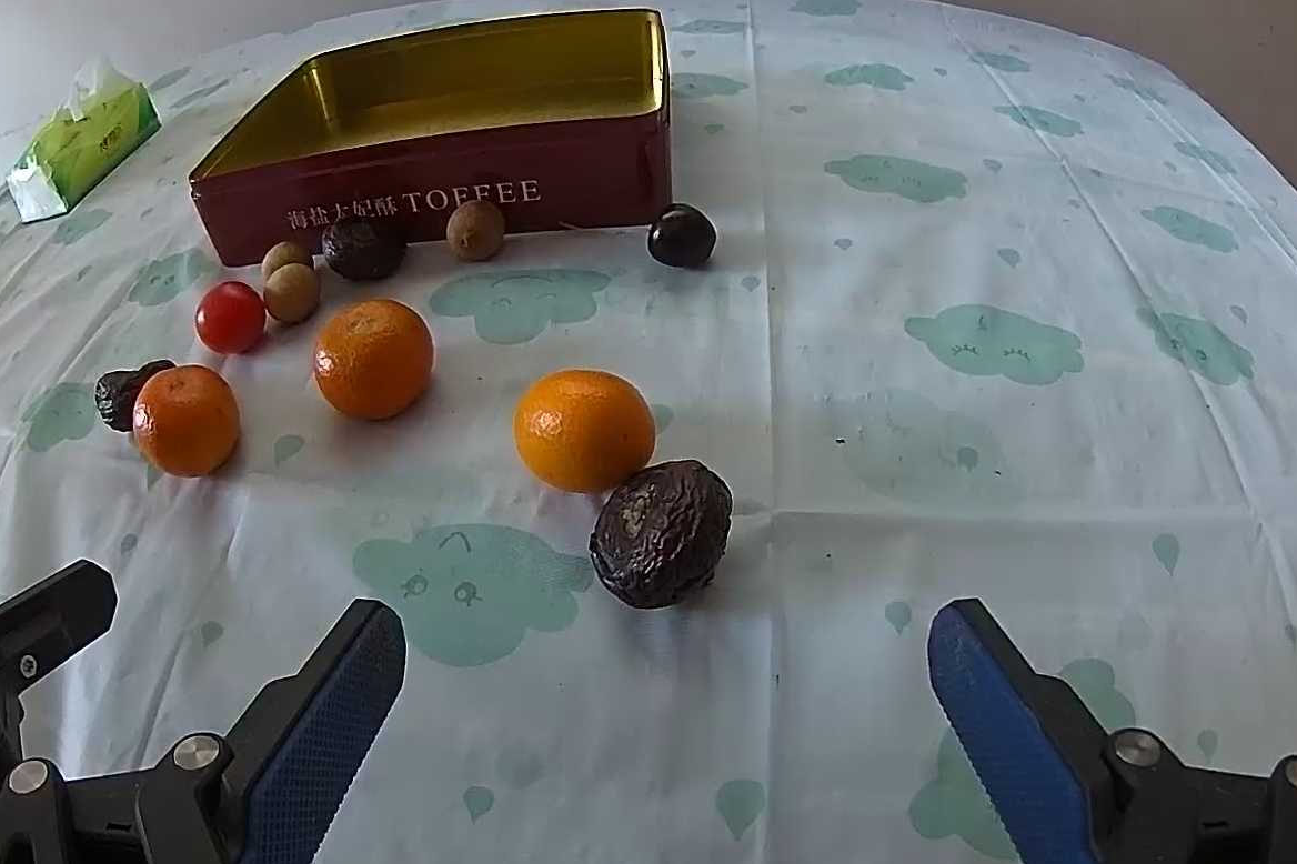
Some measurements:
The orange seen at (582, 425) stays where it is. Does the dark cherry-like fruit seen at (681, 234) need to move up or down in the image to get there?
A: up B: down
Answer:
B
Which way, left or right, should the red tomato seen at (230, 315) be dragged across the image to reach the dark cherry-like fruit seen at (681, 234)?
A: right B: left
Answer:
A
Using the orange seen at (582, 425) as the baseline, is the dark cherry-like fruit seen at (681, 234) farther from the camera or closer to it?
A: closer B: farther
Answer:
B
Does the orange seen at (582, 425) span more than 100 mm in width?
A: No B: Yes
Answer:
A
